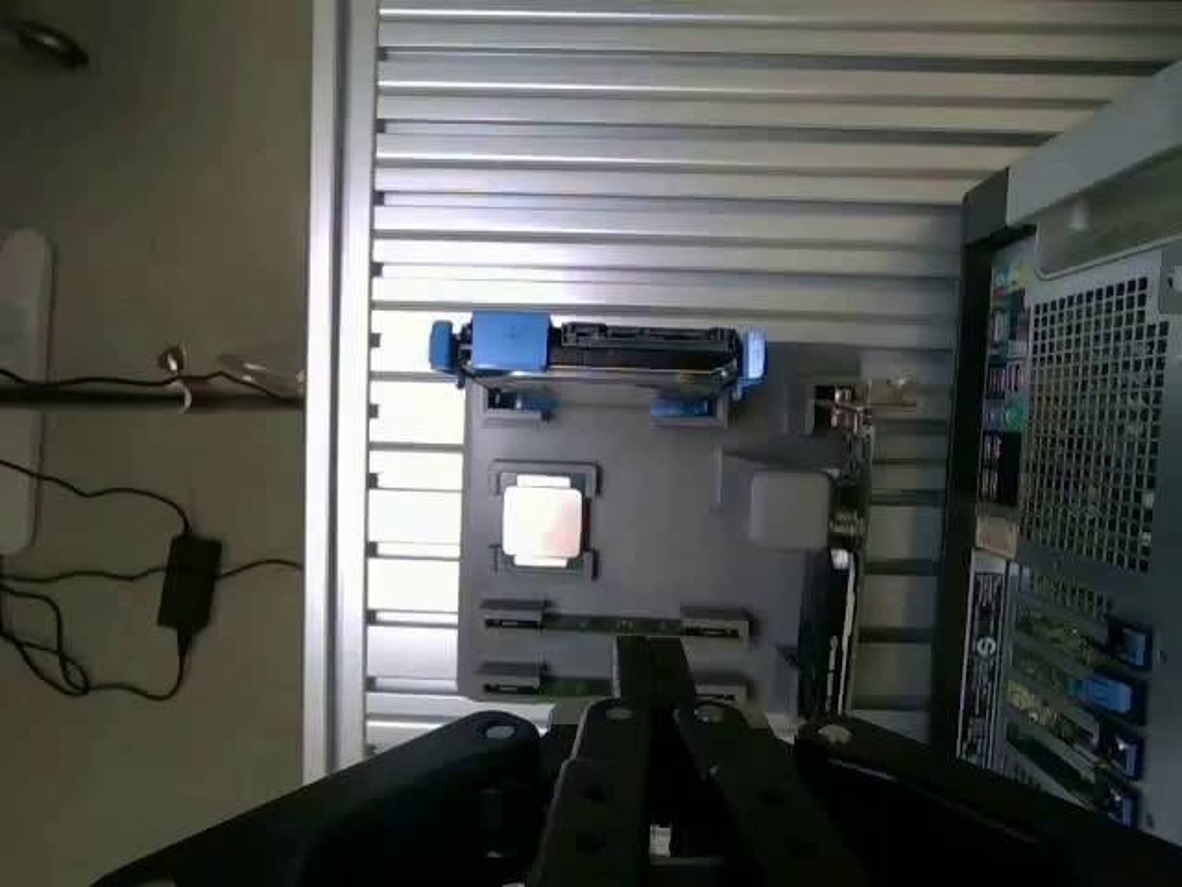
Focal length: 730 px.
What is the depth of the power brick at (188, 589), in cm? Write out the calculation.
Actual size ≈ 18.5 cm
Edge pixels: (179, 638), (199, 536)
Apparent size = √((199 − 179)² + (638 − 536)²) = 104 px
Depth = focal length × actual size / apparent size = 730 × 18.5 / 104 = 129.9 cm
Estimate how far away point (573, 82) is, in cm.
40.6
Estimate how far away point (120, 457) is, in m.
1.268
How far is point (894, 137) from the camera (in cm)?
39.8
